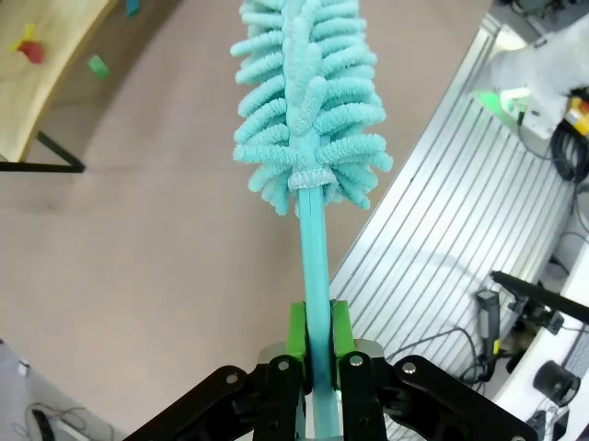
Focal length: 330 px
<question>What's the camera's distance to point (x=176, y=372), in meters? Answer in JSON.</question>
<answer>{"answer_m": 0.472}</answer>
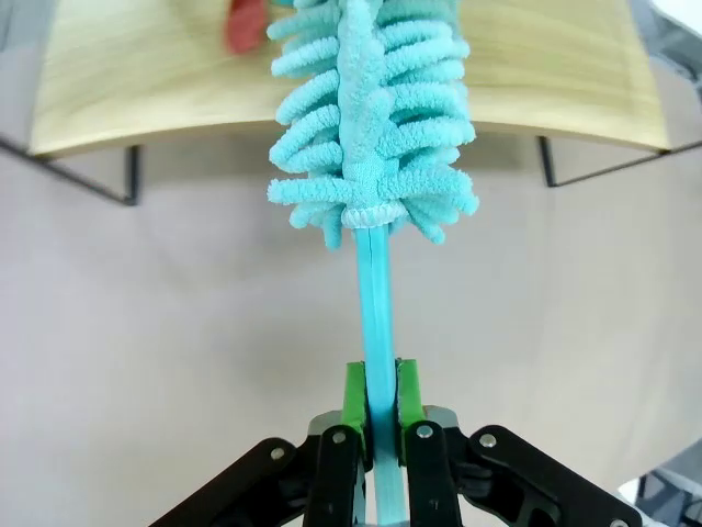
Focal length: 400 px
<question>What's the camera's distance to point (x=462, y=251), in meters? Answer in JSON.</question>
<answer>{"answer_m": 0.356}</answer>
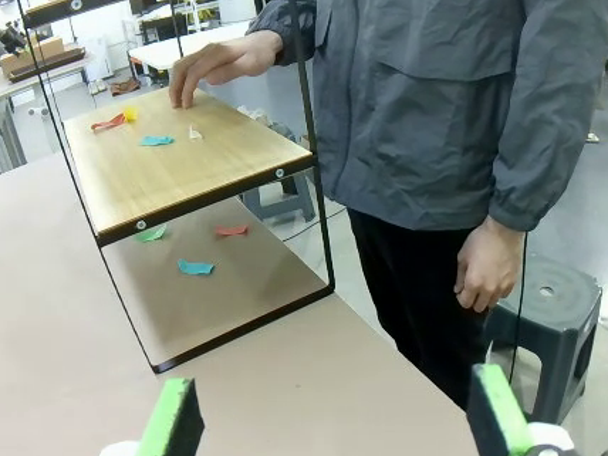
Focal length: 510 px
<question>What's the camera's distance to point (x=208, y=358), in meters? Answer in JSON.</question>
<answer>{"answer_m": 0.484}</answer>
